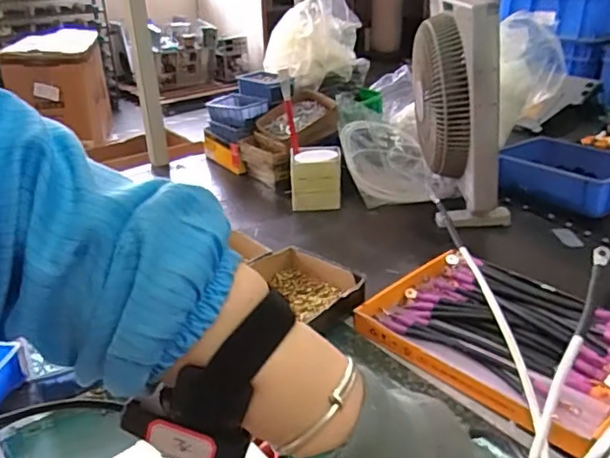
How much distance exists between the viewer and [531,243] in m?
1.116

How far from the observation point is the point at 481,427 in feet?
2.143

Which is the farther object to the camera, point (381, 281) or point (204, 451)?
point (381, 281)

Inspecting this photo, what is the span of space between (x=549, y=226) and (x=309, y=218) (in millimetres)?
497

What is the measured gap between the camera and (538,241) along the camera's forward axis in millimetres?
1118

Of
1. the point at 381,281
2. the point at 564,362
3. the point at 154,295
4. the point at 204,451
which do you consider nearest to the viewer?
the point at 154,295

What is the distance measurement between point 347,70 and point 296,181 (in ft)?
1.526

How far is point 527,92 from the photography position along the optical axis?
4.824 ft

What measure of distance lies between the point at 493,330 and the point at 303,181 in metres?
0.545

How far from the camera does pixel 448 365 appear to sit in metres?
0.719

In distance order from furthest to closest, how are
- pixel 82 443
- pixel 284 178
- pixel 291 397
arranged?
pixel 284 178 → pixel 82 443 → pixel 291 397

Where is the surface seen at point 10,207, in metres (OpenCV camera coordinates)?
(-0.118, -0.009, 0.220)

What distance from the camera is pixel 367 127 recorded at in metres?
1.478

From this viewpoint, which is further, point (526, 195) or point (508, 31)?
point (508, 31)

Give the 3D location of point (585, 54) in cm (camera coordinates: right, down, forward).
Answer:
(95.7, -59.6, 189.0)

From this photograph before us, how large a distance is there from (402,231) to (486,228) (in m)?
0.171

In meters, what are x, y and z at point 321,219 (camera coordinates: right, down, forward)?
(0.035, -0.019, 1.170)

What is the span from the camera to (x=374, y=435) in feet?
0.863

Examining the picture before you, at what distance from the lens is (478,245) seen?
109.9 centimetres

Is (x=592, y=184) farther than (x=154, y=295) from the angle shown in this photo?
Yes

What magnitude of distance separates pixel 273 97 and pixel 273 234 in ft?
1.464

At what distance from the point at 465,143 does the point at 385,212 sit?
221 millimetres

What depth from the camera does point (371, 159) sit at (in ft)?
4.581
